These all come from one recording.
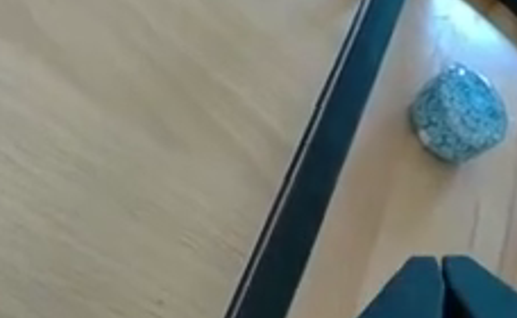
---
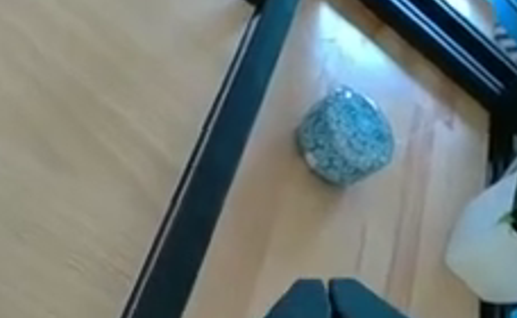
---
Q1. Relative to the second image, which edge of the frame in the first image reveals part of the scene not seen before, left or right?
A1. left

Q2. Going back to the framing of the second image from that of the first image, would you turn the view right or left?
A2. right

